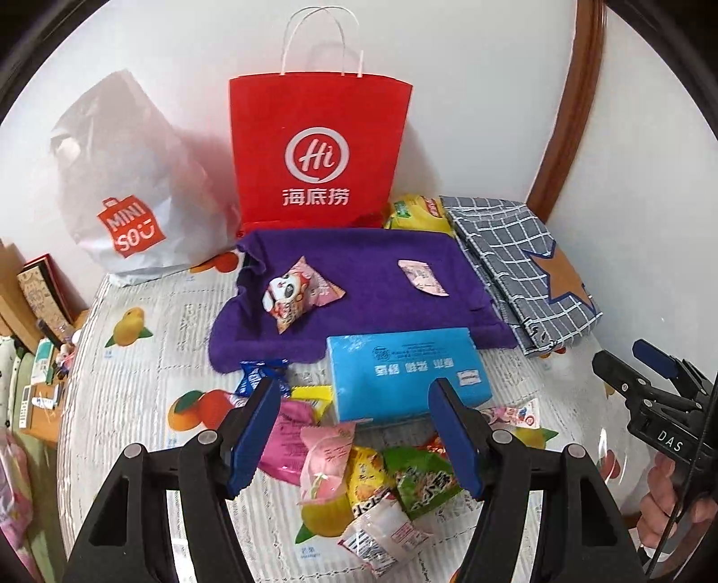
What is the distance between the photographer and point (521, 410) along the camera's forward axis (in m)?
0.268

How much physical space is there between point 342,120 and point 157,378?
39.0cm

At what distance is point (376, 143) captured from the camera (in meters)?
0.321

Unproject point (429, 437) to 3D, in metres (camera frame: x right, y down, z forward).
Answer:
(0.080, 0.133, 0.263)

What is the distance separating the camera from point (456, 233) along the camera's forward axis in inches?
18.45

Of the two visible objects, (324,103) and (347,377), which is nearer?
(347,377)

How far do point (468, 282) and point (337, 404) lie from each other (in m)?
0.274

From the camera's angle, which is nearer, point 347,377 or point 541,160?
point 347,377

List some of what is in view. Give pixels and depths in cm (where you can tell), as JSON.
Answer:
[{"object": "small pink packet", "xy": [422, 278], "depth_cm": 38.7}, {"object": "white plastic bag", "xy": [130, 189]}, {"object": "blue box", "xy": [404, 375], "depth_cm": 24.1}, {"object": "fruit-print tablecloth", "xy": [135, 404], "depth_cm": 23.2}, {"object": "panda-print packet", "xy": [299, 298], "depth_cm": 30.7}, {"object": "purple towel", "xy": [359, 287], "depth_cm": 38.5}]

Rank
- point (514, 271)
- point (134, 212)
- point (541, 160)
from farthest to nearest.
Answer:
point (541, 160)
point (514, 271)
point (134, 212)

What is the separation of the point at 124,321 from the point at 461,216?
571 mm

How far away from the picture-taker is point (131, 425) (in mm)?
215

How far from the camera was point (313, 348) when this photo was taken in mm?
283

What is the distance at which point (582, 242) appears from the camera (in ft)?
1.595

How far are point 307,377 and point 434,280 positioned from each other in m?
0.229

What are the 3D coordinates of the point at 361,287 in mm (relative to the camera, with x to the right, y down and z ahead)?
(11, -33, 386)

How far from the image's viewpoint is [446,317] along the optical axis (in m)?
0.362

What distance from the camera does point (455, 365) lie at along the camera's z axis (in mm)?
253
